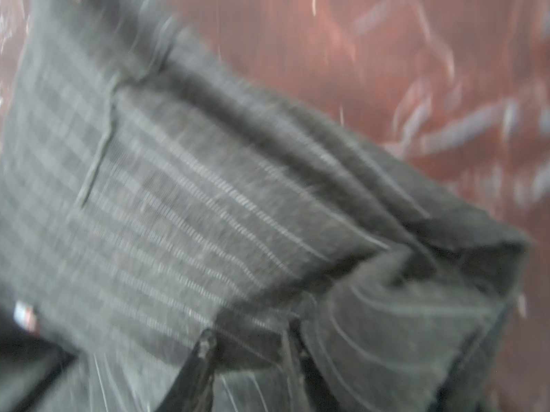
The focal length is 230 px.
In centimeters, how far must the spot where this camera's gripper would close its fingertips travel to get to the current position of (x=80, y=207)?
9.1

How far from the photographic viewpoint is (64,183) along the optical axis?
0.316 ft

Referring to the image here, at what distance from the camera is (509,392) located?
79 mm

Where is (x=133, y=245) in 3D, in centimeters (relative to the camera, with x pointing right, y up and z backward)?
(-6.3, -1.7, -9.5)

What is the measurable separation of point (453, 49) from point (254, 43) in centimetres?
7.0

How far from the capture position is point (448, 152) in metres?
0.082

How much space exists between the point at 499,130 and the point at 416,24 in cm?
4.1

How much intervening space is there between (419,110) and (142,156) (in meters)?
0.100

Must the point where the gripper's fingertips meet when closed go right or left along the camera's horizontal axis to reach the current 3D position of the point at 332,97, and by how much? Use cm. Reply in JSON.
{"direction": "right", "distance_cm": 3.5}

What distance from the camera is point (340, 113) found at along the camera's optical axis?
0.092m

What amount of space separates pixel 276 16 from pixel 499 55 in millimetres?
76

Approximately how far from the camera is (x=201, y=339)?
8.2cm

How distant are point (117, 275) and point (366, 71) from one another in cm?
13.1

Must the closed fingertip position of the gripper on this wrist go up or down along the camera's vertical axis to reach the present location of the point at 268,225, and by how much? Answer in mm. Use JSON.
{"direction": "up", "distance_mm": 44}

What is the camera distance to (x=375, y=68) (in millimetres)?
88

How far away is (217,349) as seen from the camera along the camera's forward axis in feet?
0.296

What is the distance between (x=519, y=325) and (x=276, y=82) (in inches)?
4.30

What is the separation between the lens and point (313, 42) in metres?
0.095

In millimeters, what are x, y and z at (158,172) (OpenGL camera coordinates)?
(-46, 12, -85)

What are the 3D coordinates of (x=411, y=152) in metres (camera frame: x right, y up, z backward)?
(0.046, 0.017, -0.086)

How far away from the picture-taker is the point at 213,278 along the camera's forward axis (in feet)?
0.304

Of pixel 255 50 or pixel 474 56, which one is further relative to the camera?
pixel 255 50

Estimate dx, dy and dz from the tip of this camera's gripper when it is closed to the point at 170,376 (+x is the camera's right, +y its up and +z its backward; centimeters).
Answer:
(-3.7, -2.6, -1.3)
